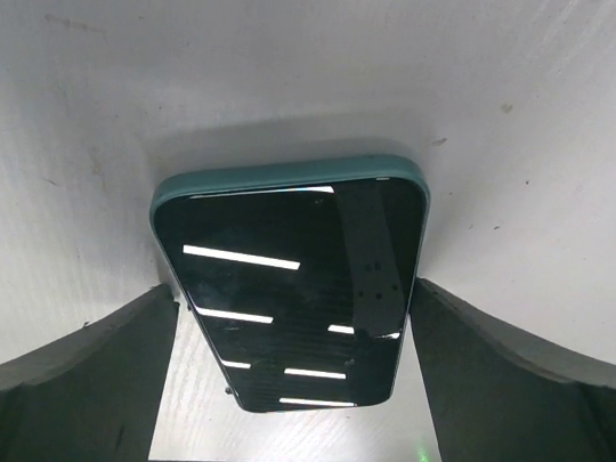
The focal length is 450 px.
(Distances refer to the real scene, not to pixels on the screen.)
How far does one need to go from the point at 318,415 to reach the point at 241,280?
5.44 inches

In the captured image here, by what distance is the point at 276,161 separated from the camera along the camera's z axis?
0.112 meters

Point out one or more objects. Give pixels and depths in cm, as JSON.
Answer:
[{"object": "white table", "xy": [272, 57], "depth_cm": 9.2}, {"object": "phone", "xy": [292, 284], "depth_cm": 13.2}]

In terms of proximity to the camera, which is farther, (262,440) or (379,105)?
(262,440)

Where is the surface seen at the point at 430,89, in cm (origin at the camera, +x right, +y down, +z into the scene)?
(2.7, -3.2, 10.1)

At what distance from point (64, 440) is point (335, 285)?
0.262 ft

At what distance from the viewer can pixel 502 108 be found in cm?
10.6

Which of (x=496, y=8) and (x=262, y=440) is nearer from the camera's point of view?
(x=496, y=8)

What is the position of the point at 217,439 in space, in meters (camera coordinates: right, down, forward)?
(-0.053, 0.121, 0.254)

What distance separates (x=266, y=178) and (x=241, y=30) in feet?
0.111

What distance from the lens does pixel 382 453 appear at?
11.60 inches

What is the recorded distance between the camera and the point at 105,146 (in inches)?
4.12

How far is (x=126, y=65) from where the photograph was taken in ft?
0.298

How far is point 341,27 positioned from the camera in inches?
3.51

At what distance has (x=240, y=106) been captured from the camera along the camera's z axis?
10.0cm

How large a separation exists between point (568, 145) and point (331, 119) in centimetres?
6.3

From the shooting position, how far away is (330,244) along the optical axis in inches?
4.72

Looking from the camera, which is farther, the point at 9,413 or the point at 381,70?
the point at 381,70
